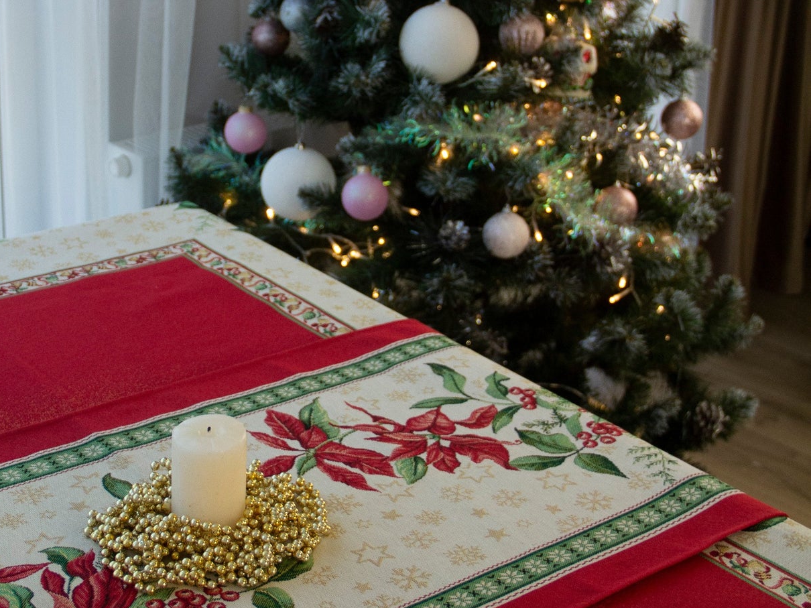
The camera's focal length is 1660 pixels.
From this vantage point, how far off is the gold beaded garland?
1.25m.
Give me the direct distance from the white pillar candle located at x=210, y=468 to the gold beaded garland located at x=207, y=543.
0.06m.
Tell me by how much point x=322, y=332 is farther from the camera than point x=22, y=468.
0.25m.
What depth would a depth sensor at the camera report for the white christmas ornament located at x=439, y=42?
2.20m.
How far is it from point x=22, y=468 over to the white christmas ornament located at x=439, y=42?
1.08m.
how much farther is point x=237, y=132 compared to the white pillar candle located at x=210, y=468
1.25m.
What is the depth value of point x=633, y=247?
2.42m.
